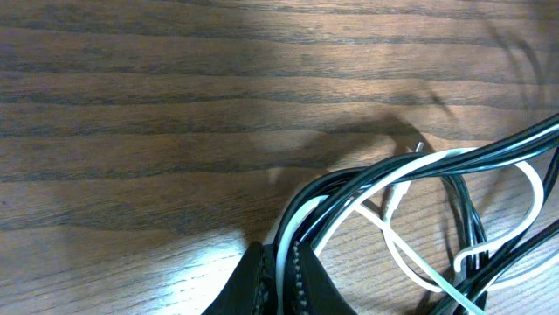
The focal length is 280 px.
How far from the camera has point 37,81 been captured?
0.085m

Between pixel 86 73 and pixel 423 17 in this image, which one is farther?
pixel 423 17

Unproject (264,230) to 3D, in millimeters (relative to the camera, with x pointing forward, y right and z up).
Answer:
(113, -7, -29)

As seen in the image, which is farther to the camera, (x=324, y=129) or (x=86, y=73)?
(x=324, y=129)

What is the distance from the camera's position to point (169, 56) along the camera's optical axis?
0.314ft

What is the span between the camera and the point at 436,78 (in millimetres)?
134

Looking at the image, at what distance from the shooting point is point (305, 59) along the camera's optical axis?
112 mm

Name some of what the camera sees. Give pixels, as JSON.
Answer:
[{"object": "white cable", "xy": [392, 176]}]

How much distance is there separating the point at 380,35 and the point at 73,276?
0.147m

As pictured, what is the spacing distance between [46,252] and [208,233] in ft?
0.165

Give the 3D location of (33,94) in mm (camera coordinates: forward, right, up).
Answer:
(85, -75, 19)

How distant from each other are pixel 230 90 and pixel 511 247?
0.527ft

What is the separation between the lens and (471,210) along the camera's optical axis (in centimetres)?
14.0

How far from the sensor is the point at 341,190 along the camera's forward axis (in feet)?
0.338

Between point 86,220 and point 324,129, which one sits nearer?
point 86,220

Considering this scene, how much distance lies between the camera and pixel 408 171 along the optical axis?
105 millimetres

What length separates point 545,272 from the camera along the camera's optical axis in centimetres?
17.7
